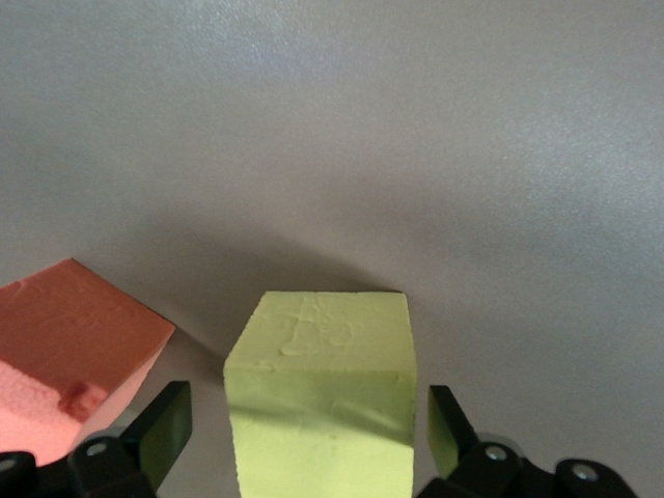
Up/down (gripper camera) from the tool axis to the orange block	up
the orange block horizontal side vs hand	left
